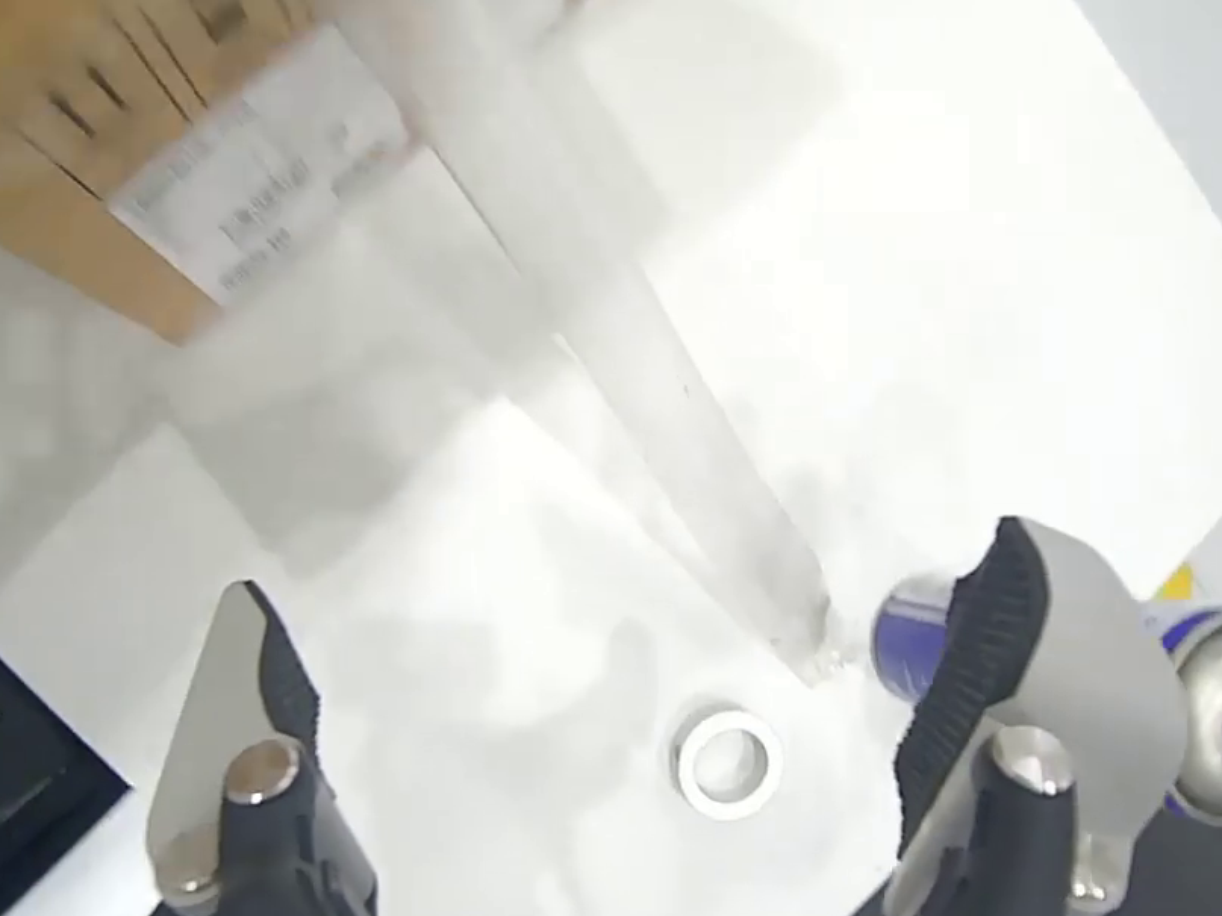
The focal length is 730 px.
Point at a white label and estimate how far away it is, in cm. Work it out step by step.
Pixel: (264, 173)
Edge pixels: (163, 255), (378, 81)
Span in pixels = sqrt((378 - 163)**2 + (255 - 81)**2) = 277 px
Real span ~ 9.2 cm
Depth = focal length * real span / span in pixels = 730 * 9.2 / 277 = 24.2 cm
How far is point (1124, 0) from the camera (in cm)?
112.8
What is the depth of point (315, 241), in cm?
29.8
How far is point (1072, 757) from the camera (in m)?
0.080
